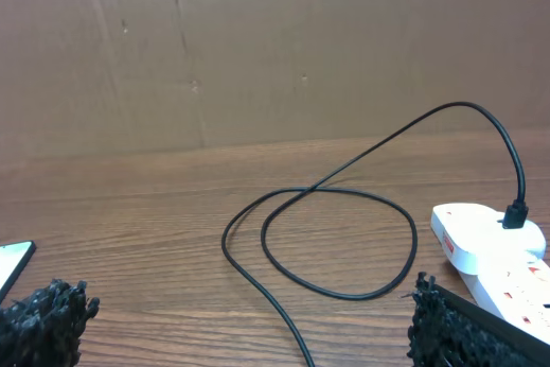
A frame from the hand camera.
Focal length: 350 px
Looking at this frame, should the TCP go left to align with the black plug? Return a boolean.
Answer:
False
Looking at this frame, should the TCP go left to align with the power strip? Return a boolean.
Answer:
False
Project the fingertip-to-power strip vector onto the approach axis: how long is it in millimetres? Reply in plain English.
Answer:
133 millimeters from the fingertips.
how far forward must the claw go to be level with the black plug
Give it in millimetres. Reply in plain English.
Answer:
About 168 millimeters.
